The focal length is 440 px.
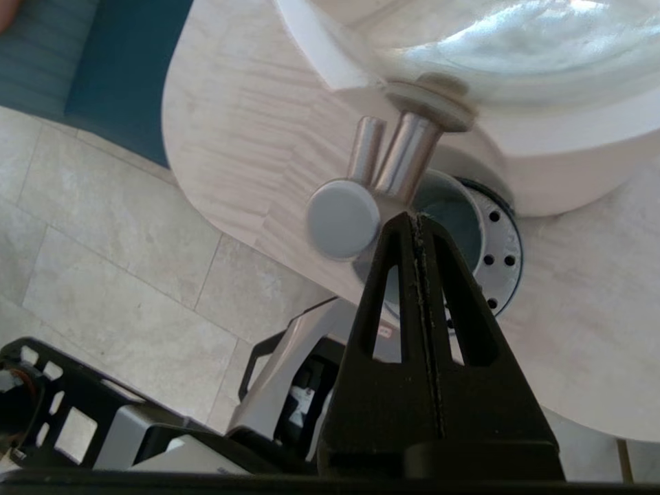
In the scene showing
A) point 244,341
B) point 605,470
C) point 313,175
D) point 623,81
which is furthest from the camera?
point 244,341

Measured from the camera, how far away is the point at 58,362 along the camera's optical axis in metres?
0.617

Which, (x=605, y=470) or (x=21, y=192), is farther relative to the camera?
(x=21, y=192)

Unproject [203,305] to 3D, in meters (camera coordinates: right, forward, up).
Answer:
(-0.401, 1.446, -0.185)

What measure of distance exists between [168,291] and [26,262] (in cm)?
76.0

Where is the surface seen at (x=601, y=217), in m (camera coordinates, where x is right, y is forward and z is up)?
(0.208, 0.317, 0.023)

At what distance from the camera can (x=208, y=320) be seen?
1437 mm

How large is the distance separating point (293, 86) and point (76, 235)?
1575mm

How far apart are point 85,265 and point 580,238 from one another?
1.758 metres

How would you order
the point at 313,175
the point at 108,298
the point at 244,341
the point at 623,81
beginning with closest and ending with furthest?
1. the point at 623,81
2. the point at 313,175
3. the point at 244,341
4. the point at 108,298

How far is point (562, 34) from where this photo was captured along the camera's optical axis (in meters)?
0.111

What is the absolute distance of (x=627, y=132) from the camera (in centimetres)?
12.8

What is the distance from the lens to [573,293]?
0.325 meters

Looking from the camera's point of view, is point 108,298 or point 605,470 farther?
point 108,298

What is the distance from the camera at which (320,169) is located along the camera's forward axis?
42.6 cm

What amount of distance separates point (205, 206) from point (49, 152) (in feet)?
5.437

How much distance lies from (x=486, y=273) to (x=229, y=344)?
47.36 inches

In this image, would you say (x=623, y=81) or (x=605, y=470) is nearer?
(x=623, y=81)

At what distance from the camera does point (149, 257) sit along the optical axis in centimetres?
155.7

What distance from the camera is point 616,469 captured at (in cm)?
91.2

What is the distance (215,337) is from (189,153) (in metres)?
1.015

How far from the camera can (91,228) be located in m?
1.689

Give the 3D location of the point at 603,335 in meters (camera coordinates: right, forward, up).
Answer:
(0.209, 0.315, -0.068)
